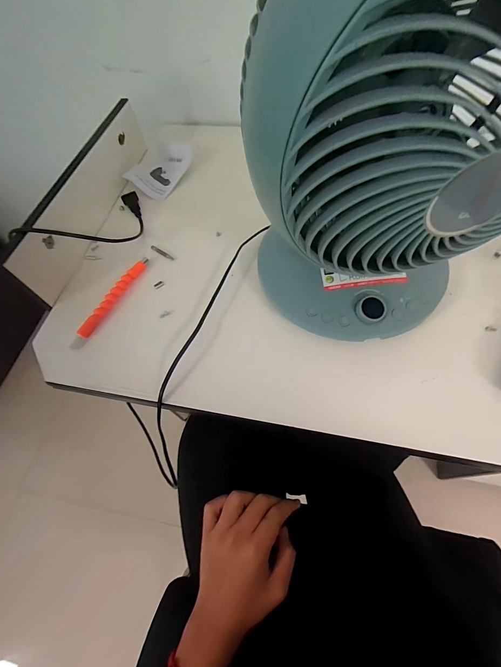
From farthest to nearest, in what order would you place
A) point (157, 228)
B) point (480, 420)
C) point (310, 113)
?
point (157, 228) > point (480, 420) > point (310, 113)

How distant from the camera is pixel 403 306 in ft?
1.164

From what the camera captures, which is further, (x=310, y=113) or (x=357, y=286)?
(x=357, y=286)

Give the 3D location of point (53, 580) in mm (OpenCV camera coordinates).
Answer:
(-875, 1096, 1356)

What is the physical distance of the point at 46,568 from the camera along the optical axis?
1317mm

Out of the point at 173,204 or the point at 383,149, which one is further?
the point at 173,204

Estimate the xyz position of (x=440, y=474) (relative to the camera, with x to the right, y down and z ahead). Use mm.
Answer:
(575, 426, 915)

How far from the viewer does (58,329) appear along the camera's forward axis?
435mm

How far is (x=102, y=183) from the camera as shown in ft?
1.907

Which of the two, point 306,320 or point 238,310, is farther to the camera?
point 238,310

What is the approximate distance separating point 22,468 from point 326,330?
129.7cm

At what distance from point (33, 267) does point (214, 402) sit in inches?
11.71

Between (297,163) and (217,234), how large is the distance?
330 millimetres

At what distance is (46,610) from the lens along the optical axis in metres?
1.406

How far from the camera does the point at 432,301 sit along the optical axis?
36.3 centimetres

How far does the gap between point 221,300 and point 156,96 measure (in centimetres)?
53.1

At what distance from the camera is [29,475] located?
1.145m

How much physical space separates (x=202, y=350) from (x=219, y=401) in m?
0.081

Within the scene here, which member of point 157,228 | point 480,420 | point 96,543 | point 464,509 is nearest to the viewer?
point 480,420

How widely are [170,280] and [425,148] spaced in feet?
1.215

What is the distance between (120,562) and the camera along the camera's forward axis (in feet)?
5.273

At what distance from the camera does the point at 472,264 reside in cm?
42.1

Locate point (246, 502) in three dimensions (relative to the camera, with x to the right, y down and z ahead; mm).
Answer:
(-4, 197, 353)
